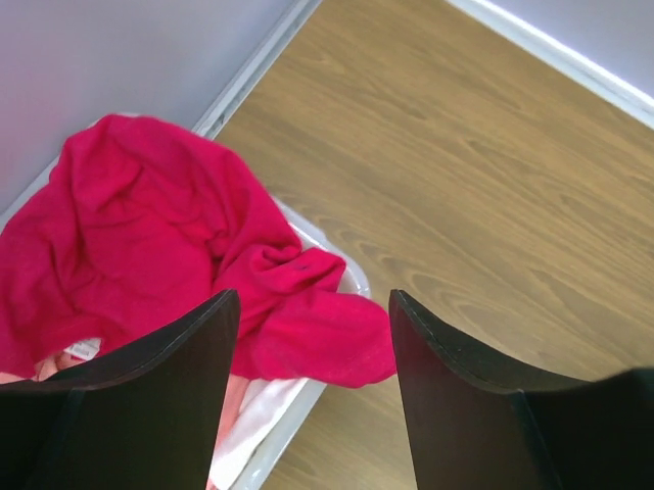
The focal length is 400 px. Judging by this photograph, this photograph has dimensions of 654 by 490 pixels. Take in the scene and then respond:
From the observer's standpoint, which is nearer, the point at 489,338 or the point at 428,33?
the point at 489,338

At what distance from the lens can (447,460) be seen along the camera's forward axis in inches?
2.94

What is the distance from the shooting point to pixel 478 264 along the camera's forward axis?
0.42 metres

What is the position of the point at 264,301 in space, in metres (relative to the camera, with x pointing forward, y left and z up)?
(0.307, 0.050, -0.040)

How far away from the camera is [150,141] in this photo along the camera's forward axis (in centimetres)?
28.7

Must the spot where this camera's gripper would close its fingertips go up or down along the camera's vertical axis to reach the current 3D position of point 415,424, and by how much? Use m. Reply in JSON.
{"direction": "down", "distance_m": 0.026}

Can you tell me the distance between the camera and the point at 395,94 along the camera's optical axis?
452 mm

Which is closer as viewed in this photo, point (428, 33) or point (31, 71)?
point (31, 71)

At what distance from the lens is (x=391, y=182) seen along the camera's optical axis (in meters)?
0.43

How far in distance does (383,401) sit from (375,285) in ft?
0.38

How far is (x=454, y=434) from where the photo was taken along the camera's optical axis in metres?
0.07

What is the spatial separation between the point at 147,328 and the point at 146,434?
0.27 metres

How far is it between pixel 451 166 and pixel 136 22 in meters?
0.33

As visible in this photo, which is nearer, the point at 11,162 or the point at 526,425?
the point at 526,425

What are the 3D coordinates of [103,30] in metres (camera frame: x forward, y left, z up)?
(0.286, 0.163, 0.159)

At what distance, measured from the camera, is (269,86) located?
442 mm

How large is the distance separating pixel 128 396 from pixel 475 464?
5.9cm

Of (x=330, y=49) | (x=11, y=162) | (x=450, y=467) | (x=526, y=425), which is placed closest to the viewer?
(x=526, y=425)

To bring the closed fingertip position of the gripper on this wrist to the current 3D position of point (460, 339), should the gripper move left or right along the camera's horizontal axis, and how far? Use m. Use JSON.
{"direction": "right", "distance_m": 0.038}

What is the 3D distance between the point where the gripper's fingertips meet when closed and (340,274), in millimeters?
144

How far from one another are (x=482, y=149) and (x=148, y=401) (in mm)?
450

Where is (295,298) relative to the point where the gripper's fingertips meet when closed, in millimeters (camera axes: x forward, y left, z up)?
(139, 18, -16)

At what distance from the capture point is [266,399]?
0.954ft

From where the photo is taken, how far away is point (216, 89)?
1.460 feet

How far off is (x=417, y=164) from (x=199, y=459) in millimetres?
390

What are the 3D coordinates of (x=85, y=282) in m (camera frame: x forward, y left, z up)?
(0.316, 0.195, -0.026)

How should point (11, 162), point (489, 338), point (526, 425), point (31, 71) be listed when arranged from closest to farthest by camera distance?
point (526, 425) < point (31, 71) < point (11, 162) < point (489, 338)
